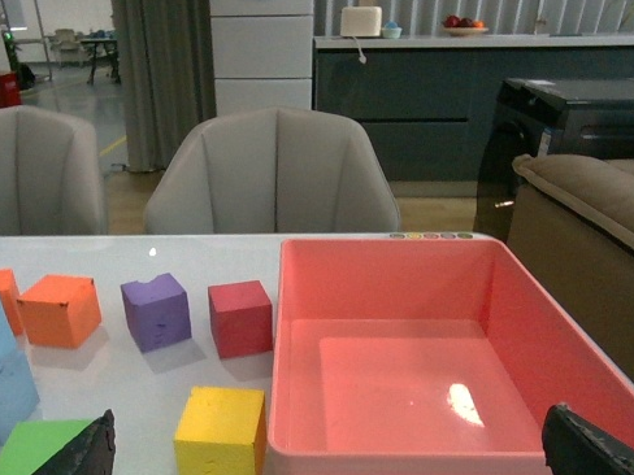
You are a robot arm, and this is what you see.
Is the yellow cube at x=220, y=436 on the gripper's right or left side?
Left, as far as I can tell.
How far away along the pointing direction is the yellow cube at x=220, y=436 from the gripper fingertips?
20.2 centimeters more.
